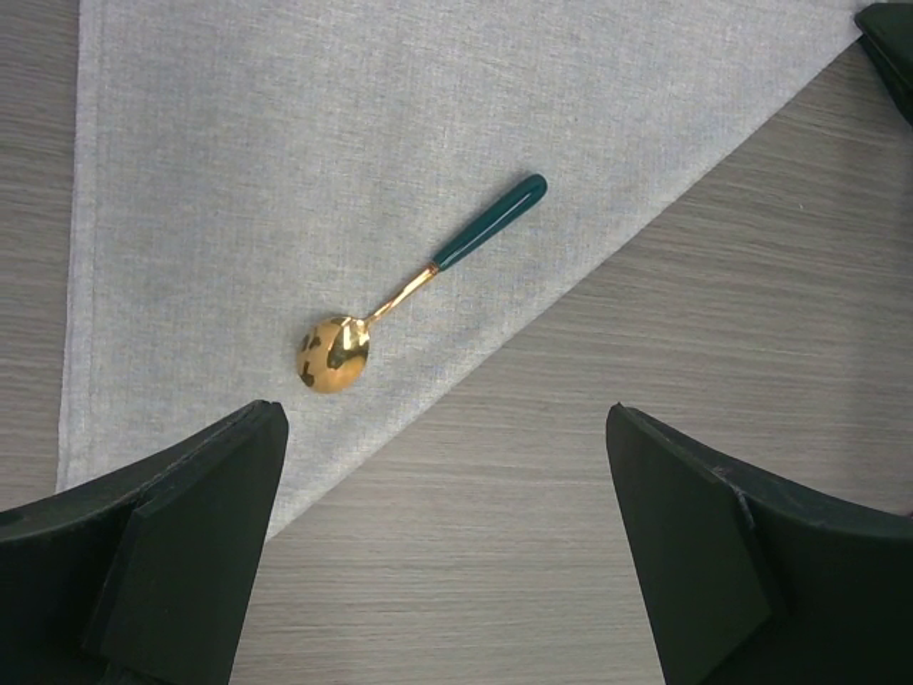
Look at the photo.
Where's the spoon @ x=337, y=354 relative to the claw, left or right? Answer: left
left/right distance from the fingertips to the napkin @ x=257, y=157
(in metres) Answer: left 0.106 metres
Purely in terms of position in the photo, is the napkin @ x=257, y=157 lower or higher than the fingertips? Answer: higher
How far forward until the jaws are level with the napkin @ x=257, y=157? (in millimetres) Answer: 196 millimetres
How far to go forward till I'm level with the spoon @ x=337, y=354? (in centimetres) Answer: 11.2 centimetres
